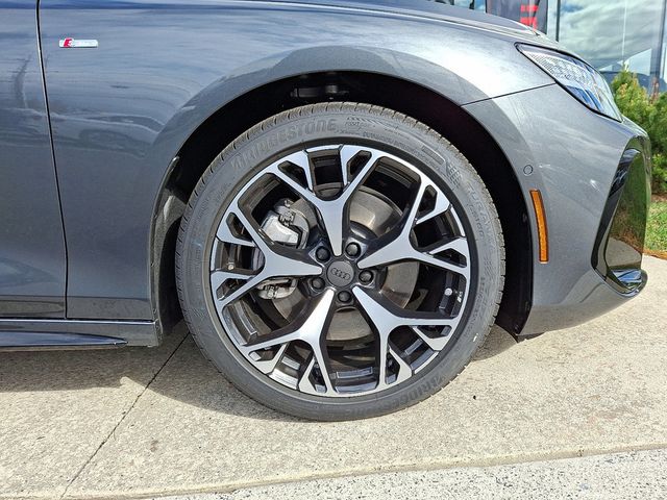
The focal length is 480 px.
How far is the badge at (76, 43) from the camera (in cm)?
91.7
